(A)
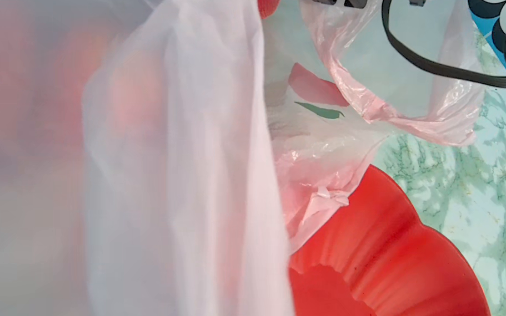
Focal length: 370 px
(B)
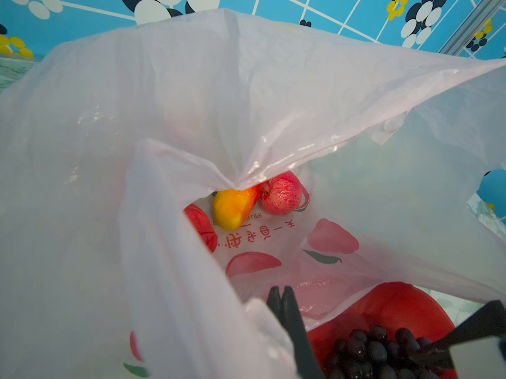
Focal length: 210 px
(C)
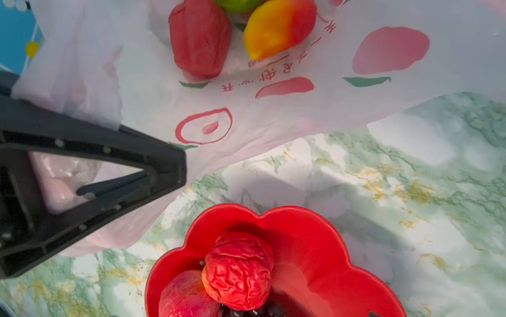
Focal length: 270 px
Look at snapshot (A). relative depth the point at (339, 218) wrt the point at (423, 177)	-4.4 inches.
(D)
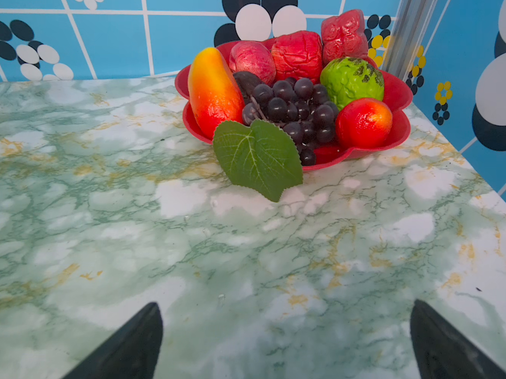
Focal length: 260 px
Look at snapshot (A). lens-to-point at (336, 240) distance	11.4 inches.
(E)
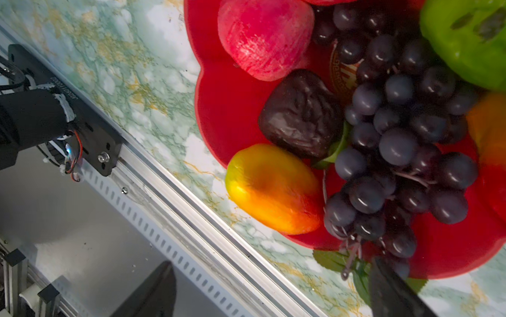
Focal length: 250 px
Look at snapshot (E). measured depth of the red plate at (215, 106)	7.6 inches.
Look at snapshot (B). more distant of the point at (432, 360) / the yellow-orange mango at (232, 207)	The yellow-orange mango at (232, 207).
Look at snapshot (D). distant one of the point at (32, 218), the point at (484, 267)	The point at (32, 218).
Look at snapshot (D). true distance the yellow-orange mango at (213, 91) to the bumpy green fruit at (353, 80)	5.5 inches.
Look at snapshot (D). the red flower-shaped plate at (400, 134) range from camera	8.4 inches.
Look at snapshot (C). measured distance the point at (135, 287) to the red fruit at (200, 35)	11.9 inches.
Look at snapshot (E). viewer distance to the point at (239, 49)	5.4 inches.
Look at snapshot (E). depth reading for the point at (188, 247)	13.5 inches.
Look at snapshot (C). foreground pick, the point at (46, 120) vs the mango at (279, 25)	The point at (46, 120).
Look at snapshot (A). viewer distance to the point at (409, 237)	11.4 inches.
